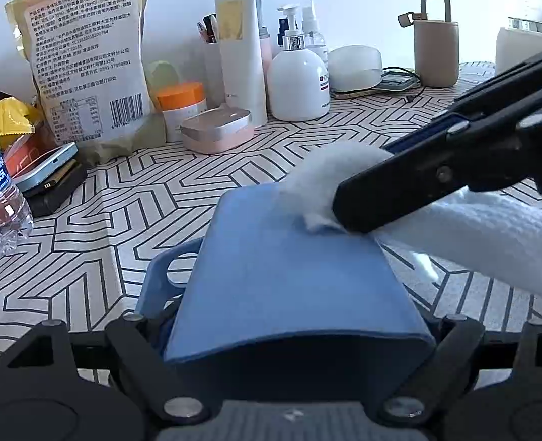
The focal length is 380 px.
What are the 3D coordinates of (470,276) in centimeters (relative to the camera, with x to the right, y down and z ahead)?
(11.1, 3.2, 18.9)

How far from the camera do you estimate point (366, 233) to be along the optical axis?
122 mm

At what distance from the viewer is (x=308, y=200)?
12.8 centimetres

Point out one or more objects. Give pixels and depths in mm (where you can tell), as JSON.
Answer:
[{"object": "blue container", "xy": [288, 277], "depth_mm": 101}, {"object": "white wipe", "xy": [479, 232]}]

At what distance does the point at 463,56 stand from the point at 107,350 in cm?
81.8

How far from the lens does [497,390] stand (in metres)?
0.057

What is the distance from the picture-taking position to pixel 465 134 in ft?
0.298

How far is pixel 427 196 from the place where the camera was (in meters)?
0.104

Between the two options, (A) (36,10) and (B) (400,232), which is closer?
(B) (400,232)

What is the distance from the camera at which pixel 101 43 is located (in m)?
0.340

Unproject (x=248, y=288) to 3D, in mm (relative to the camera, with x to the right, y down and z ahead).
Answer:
(-6, 18, 99)

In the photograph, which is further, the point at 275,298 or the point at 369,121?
the point at 369,121

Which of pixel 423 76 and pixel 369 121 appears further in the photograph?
pixel 423 76

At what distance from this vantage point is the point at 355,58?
1.527ft

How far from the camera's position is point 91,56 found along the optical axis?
34.2cm

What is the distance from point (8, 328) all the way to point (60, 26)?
0.311 metres

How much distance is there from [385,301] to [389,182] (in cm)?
3.7
